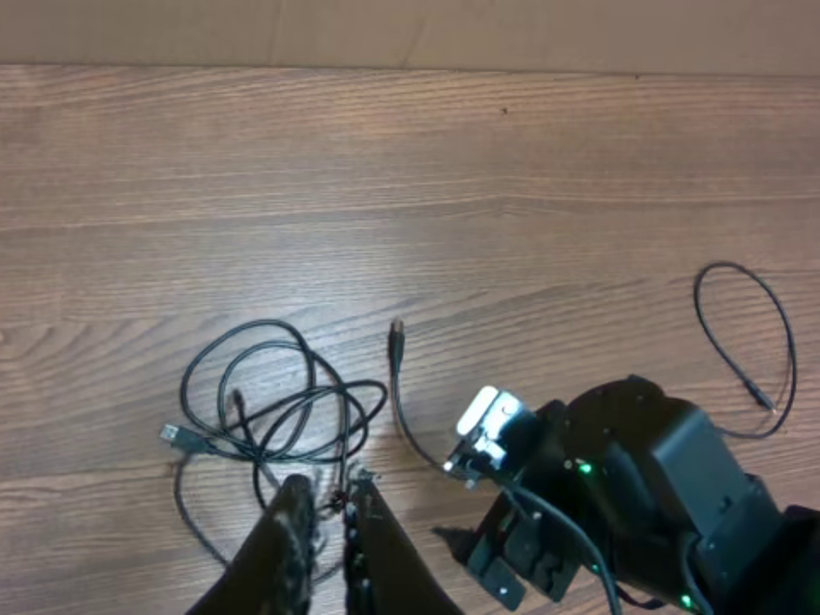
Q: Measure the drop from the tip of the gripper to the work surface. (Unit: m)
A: 0.40 m.
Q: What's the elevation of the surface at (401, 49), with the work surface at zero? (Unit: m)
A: 0.03 m.
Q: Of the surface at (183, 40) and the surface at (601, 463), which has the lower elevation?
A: The surface at (183, 40).
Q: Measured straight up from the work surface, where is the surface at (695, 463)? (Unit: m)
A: 0.28 m.
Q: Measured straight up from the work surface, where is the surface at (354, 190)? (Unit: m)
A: 0.00 m.
